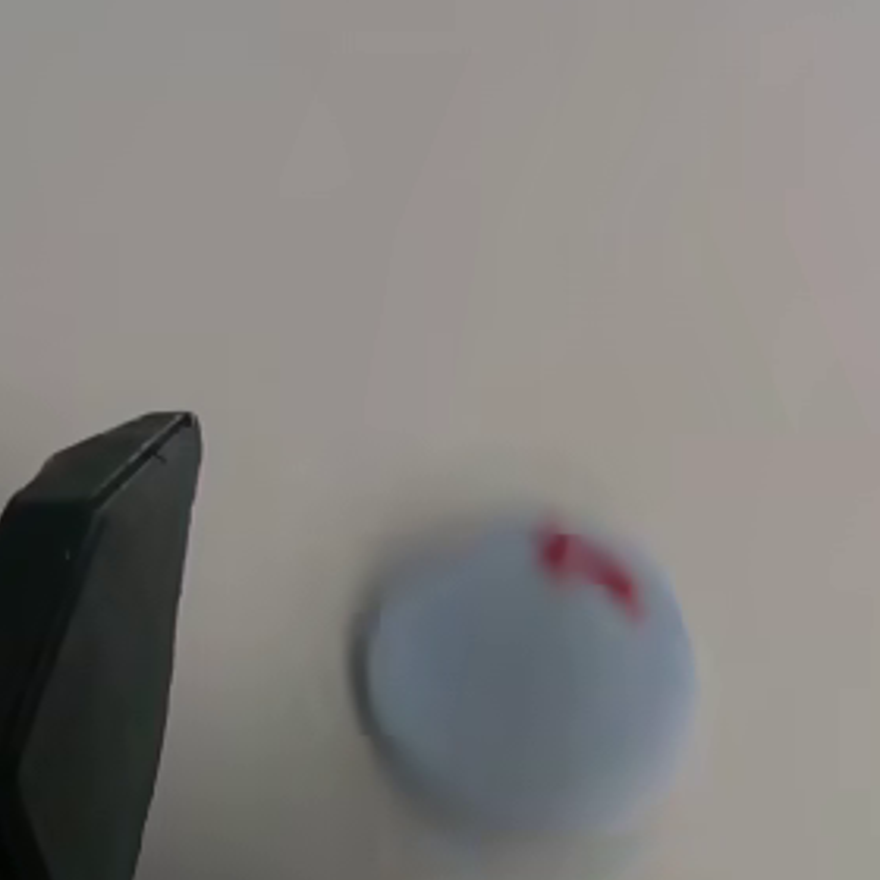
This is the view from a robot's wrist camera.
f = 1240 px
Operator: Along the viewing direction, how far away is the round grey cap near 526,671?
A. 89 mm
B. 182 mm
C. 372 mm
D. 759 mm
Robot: B.
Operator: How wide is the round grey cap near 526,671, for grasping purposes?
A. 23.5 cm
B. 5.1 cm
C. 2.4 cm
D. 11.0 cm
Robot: B.
